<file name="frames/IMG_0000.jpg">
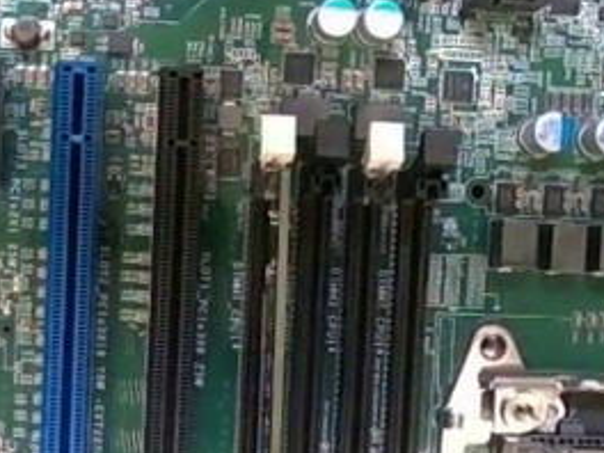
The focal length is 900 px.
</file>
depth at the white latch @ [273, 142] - 170 millimetres
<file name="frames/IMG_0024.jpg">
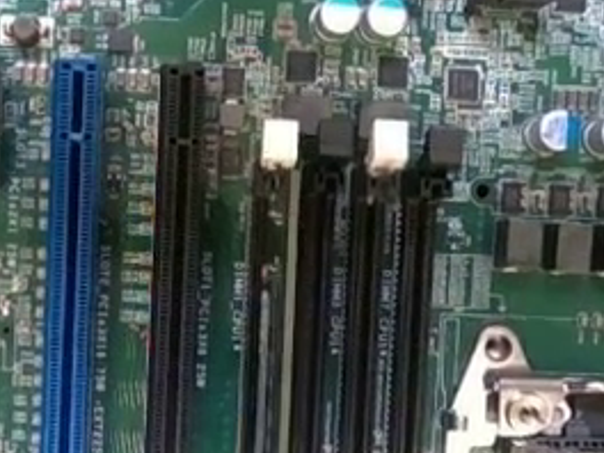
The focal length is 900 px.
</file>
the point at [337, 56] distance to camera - 188 millimetres
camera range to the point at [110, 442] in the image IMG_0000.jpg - 181 millimetres
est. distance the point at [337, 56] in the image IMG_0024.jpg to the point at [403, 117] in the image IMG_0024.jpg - 19 millimetres
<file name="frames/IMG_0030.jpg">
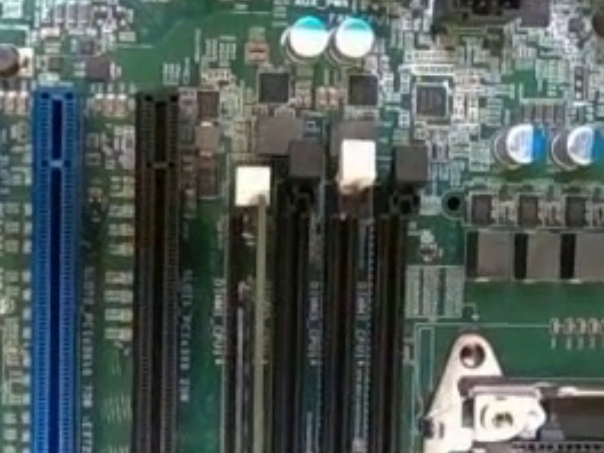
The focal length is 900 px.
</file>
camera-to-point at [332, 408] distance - 190 millimetres
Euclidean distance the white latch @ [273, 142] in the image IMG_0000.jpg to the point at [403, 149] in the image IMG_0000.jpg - 24 millimetres
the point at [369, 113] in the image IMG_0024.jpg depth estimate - 184 millimetres
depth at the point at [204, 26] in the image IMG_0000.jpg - 187 millimetres
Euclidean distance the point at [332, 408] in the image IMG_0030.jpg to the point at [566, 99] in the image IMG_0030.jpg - 83 millimetres
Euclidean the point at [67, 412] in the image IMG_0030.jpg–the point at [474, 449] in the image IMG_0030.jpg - 87 millimetres
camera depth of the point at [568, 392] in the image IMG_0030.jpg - 198 millimetres
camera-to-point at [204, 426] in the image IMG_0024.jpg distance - 182 millimetres
